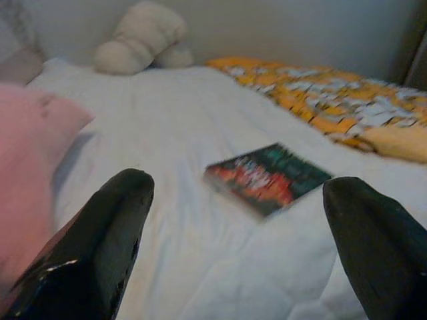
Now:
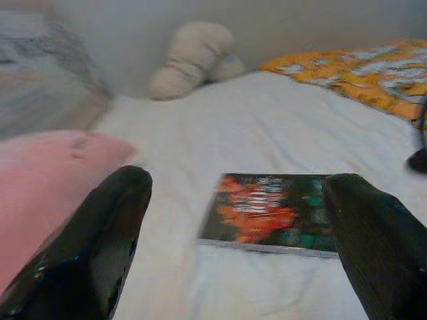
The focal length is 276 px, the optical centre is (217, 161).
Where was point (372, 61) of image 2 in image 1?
[300, 79]
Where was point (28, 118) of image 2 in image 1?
out of view
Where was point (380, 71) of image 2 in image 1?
[306, 90]
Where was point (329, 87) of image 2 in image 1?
[267, 94]
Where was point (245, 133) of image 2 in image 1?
[194, 121]
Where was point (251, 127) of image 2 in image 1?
[200, 117]
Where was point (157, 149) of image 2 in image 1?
[108, 122]
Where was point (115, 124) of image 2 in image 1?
[55, 89]
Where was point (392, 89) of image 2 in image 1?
[314, 106]
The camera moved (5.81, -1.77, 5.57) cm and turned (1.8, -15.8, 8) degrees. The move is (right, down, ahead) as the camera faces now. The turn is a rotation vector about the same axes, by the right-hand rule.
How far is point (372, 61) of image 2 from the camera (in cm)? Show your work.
Same point in image 1: (300, 79)
Lens distortion: small
Corrected for the turn = (300, 79) rotated by (-1.8, 15.8, -8) degrees = (377, 61)
Parallax in x = 377 - 372 = 5 px, too small to triangulate
Estimated depth ≈ 103.4 cm
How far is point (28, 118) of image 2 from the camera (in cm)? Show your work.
Same point in image 1: out of view, so can't triangulate
Estimated depth ≈ 67.3 cm
